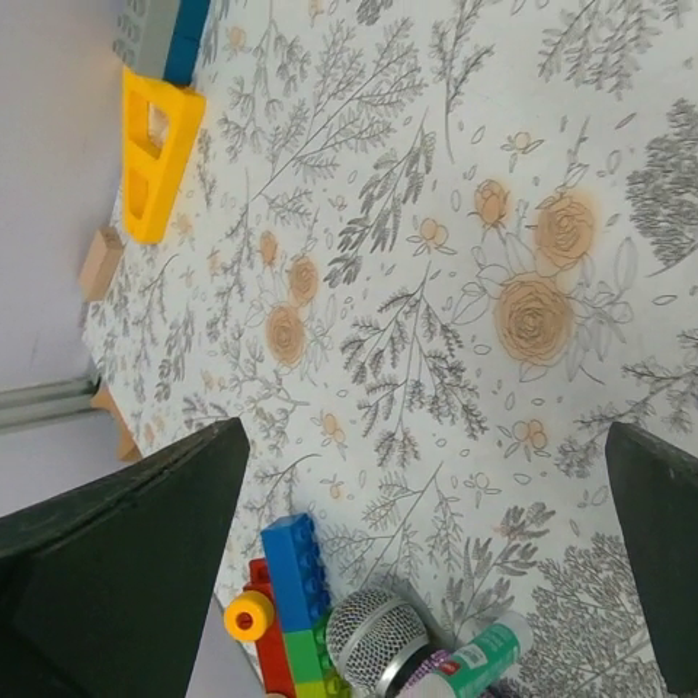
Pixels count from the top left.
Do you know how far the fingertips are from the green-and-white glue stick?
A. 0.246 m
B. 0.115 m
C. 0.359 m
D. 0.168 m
D
